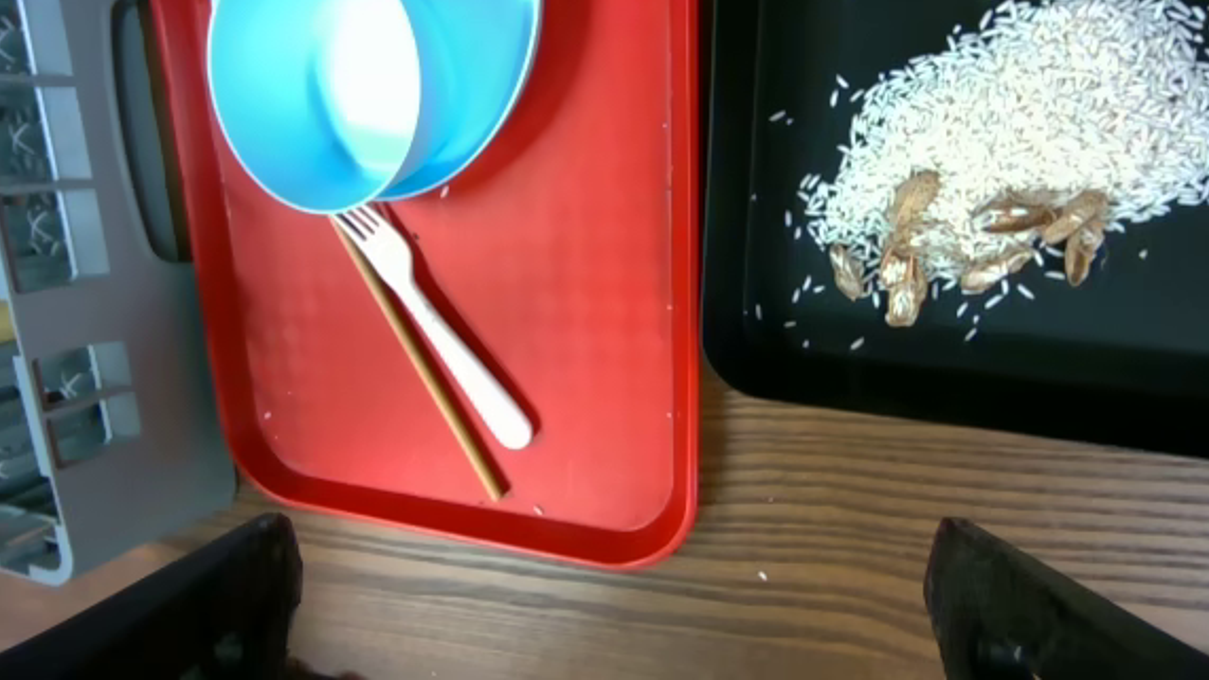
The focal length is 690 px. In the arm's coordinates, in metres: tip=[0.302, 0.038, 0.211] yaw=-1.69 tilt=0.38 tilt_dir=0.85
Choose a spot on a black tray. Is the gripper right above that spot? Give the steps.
Black tray: at (1142, 361)
Where the gripper would land: (775, 276)
Error right in the image ≈ 0.138 m
Error up in the image ≈ -0.023 m
Image right, in the arm's axes = (cos(yaw), sin(yaw)) = (cos(-1.69), sin(-1.69)) = (-0.119, -0.993)
Image up, in the arm's axes = (-sin(yaw), cos(yaw)) = (0.993, -0.119)
Move = error right × image right + error up × image up = 0.138 × (-0.119, -0.993) + (-0.023) × (0.993, -0.119) = (-0.039, -0.134) m
New position = tip + move = (0.302, 0.038) + (-0.039, -0.134) = (0.263, -0.096) m
Length of the move = √((-0.039)² + (-0.134)²) = 0.140 m
Lined up (within 0.02 m)? 0.140 ≥ 0.02, so no
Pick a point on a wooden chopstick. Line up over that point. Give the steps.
Wooden chopstick: at (409, 340)
Where the gripper would land: (775, 276)
Error right in the image ≈ -0.191 m
Error up in the image ≈ -0.048 m
Image right, in the arm's axes = (cos(yaw), sin(yaw)) = (cos(-1.69), sin(-1.69)) = (-0.119, -0.993)
Image up, in the arm's axes = (-sin(yaw), cos(yaw)) = (0.993, -0.119)
Move = error right × image right + error up × image up = -0.191 × (-0.119, -0.993) + (-0.048) × (0.993, -0.119) = (-0.025, 0.195) m
New position = tip + move = (0.302, 0.038) + (-0.025, 0.195) = (0.277, 0.233) m
Length of the move = √((-0.025)² + 0.195²) = 0.197 m
Lined up before moving (within 0.02 m)? 0.197 ≥ 0.02, so no
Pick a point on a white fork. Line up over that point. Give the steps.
White fork: at (375, 236)
Where the gripper would land: (775, 276)
Error right in the image ≈ -0.205 m
Error up in the image ≈ 0.008 m
Image right, in the arm's axes = (cos(yaw), sin(yaw)) = (cos(-1.69), sin(-1.69)) = (-0.119, -0.993)
Image up, in the arm's axes = (-sin(yaw), cos(yaw)) = (0.993, -0.119)
Move = error right × image right + error up × image up = -0.205 × (-0.119, -0.993) + 0.008 × (0.993, -0.119) = (0.032, 0.203) m
New position = tip + move = (0.302, 0.038) + (0.032, 0.203) = (0.334, 0.241) m
Length of the move = √(0.032² + 0.203²) = 0.206 m
Lined up before moving (within 0.02 m)? 0.206 ≥ 0.02, so no
